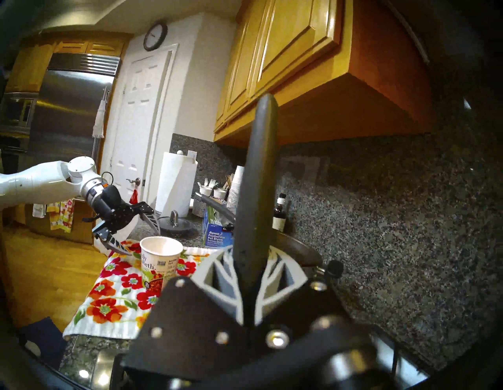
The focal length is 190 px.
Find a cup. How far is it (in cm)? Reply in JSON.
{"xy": [161, 271], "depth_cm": 36.3}
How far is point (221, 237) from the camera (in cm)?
61.7
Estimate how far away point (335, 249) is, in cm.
57.4
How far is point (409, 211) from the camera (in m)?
0.385
